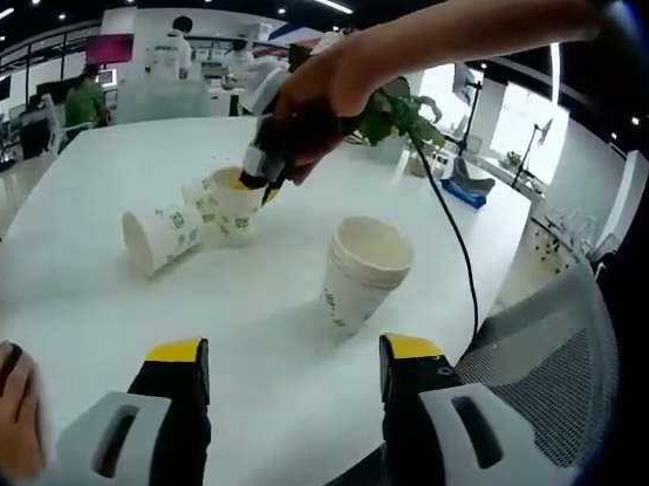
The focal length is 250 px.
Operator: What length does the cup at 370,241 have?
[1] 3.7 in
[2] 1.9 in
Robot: [1] 3.7 in
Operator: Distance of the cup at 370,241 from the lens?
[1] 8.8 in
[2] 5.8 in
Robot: [1] 8.8 in
